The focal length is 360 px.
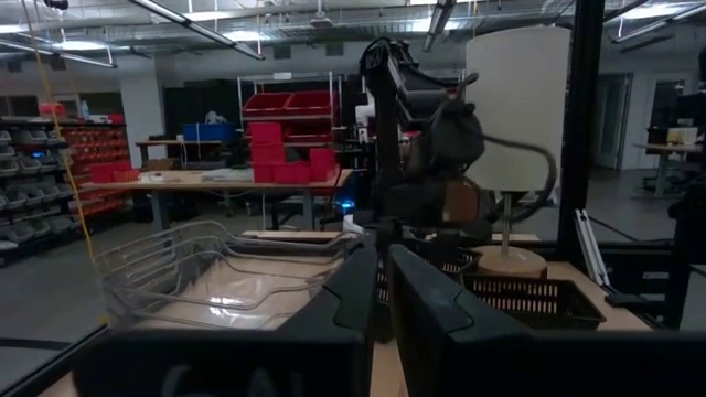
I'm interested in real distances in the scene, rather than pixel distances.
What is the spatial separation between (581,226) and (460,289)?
0.736 metres

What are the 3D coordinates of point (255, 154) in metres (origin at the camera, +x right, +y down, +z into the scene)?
(-0.707, -0.333, 2.514)

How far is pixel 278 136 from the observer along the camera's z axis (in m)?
2.507

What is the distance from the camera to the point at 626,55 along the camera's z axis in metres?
4.747

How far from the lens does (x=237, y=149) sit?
14.458 feet

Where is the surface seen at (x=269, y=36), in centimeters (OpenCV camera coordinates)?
(-117.0, -224.7, 483.0)

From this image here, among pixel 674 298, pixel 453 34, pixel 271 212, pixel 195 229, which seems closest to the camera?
pixel 195 229

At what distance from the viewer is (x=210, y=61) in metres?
5.110

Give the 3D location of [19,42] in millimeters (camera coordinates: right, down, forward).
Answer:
(-4056, -1927, 4275)

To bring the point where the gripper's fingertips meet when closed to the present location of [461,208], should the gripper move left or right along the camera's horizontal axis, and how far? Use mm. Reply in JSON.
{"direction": "right", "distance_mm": 115}

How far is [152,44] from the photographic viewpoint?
494.4 centimetres

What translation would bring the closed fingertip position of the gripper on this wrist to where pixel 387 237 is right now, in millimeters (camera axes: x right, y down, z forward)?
(33, 28, 369)

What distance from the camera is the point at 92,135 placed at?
395.7 cm

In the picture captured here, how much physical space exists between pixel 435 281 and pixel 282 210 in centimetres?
358.6

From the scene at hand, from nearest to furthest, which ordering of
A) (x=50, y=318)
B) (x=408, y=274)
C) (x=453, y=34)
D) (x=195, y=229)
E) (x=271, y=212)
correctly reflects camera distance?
(x=408, y=274)
(x=195, y=229)
(x=50, y=318)
(x=271, y=212)
(x=453, y=34)

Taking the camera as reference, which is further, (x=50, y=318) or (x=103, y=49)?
(x=103, y=49)

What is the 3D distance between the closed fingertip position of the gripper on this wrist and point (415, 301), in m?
0.032

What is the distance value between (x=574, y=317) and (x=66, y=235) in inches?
182.59

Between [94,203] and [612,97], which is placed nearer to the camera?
[94,203]

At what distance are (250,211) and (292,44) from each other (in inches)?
107.06

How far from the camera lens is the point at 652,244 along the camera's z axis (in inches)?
28.20

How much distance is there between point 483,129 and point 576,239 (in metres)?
0.307

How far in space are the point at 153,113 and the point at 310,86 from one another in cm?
228.0

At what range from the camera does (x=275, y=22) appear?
4.744 meters

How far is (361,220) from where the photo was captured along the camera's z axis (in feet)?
1.614

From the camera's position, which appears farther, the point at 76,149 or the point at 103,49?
the point at 103,49

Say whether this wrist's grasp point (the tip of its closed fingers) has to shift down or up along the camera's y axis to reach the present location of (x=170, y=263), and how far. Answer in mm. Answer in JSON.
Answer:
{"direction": "down", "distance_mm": 60}
